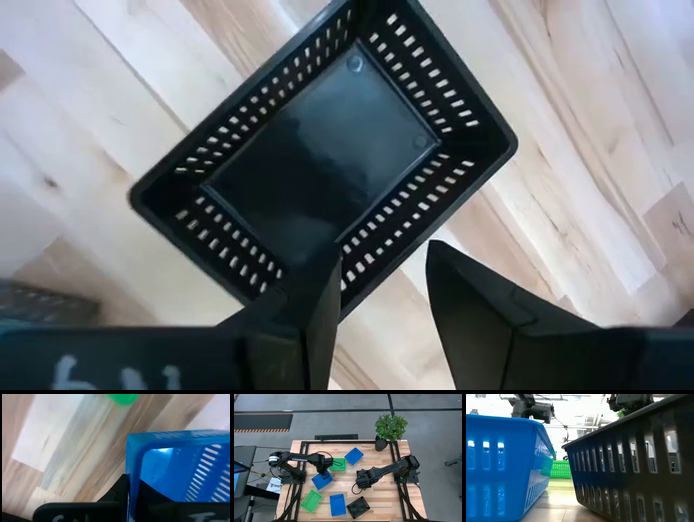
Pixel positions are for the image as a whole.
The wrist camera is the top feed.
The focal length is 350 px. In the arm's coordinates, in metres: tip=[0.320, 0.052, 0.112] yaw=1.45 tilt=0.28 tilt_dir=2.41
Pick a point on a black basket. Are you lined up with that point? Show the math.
Black basket: pixel (325, 173)
Spot straight below the gripper: (334, 200)
Gap right in the picture ≈ -0.006 m
Gap up in the picture ≈ 0.017 m
Picture right, in the arm's axes = (cos(yaw), sin(yaw)) = (cos(1.45), sin(1.45)) = (0.121, 0.993)
Picture up, in the arm's axes = (-sin(yaw), cos(yaw)) = (-0.993, 0.121)
Move = gap right × picture right + gap up × picture up = -0.006 × (0.121, 0.993) + 0.017 × (-0.993, 0.121) = (-0.018, -0.004) m
Goal = tip + move = (0.320, 0.052) + (-0.018, -0.004) = (0.302, 0.048) m
Length of the move = √((-0.018)² + (-0.004)²) = 0.018 m
Lined up (within 0.02 m)? 0.018 < 0.02, so yes
